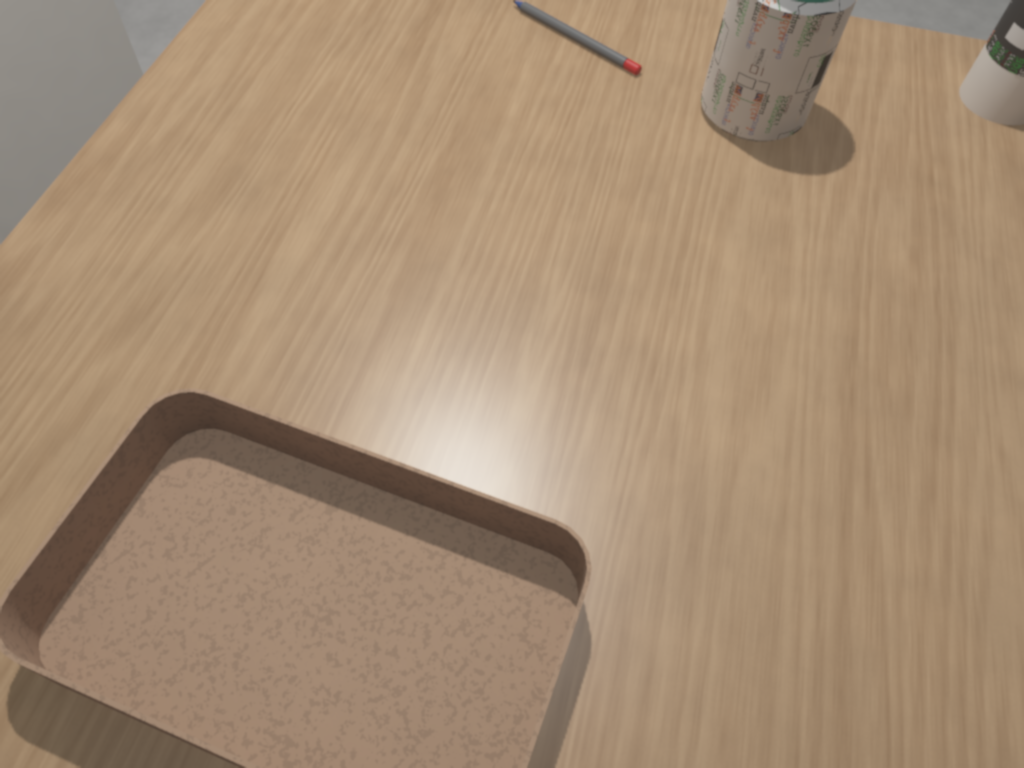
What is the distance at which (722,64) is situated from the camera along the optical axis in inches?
22.02

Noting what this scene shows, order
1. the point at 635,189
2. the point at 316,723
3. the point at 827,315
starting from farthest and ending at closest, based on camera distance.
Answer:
the point at 635,189
the point at 827,315
the point at 316,723

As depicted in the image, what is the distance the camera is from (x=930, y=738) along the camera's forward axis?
0.37m

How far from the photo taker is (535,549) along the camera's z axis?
40.8 cm

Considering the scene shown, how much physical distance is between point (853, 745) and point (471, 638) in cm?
18.2

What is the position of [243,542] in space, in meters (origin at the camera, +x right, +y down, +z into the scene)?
(-0.136, 0.080, 0.404)

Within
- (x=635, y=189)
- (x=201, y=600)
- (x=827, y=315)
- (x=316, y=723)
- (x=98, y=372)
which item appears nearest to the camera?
(x=316, y=723)

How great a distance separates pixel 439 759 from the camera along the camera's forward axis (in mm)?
353

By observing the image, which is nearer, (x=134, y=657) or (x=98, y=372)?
(x=134, y=657)

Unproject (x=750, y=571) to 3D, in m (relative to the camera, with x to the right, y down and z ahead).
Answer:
(0.122, 0.096, 0.409)

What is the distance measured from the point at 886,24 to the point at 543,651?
1.996 feet

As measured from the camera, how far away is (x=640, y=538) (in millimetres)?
416

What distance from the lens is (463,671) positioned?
37.3cm

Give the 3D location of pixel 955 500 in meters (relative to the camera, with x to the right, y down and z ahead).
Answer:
(0.242, 0.064, 0.435)

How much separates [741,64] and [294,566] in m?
0.43

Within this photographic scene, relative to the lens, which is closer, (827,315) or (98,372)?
(98,372)

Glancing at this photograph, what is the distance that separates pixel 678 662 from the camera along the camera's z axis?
0.38 metres

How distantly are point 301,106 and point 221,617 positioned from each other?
38.2 cm

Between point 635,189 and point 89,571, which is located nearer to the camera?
point 89,571

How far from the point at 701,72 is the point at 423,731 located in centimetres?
52.4

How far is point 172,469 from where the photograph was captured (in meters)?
0.42

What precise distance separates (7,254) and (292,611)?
1.019ft

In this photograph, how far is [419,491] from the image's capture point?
405mm
